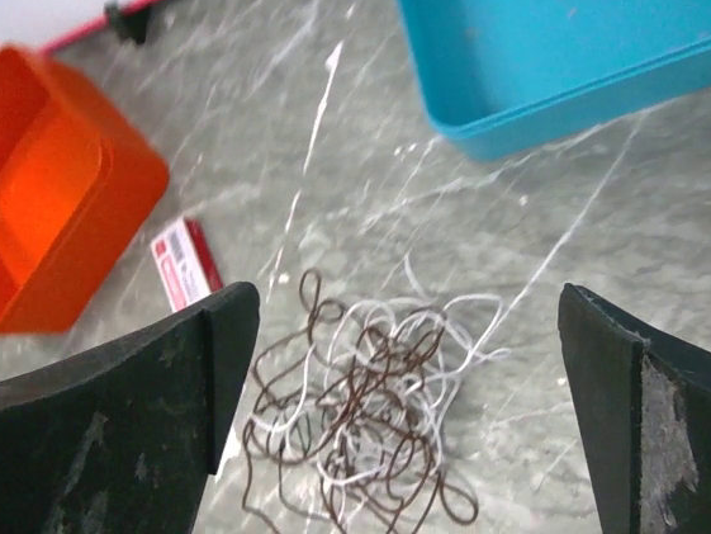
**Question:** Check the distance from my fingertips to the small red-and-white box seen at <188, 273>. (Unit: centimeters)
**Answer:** 30.8

